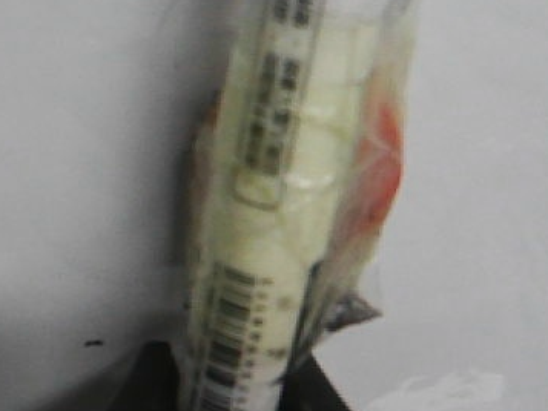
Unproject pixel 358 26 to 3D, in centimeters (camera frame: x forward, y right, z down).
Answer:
(7.6, 0.8, -1.8)

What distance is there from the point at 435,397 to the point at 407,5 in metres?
0.071

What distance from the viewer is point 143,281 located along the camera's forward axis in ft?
0.372

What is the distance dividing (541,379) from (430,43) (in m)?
0.068

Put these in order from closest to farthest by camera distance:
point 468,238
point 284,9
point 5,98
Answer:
point 284,9
point 5,98
point 468,238

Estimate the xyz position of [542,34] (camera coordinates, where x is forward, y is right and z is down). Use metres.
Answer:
(0.112, 0.039, -0.025)

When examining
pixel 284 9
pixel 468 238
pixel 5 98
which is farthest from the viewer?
pixel 468 238

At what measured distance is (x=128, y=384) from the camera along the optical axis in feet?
0.320

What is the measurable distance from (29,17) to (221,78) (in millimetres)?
26

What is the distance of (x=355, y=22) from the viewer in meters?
0.075

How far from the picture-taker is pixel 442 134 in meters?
0.115

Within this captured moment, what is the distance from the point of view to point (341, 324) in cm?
11.1

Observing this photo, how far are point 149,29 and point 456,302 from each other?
2.71 inches

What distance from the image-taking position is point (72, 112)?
3.91 inches

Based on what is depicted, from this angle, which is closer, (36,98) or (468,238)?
(36,98)

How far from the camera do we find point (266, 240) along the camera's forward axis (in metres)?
0.081

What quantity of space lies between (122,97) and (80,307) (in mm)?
34

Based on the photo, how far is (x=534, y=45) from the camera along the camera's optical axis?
112mm

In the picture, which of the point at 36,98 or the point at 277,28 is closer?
the point at 277,28

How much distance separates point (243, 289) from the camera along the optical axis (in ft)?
0.275

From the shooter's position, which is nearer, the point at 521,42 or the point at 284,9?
the point at 284,9

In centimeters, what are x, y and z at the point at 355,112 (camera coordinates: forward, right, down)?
(8.0, 0.9, -1.0)
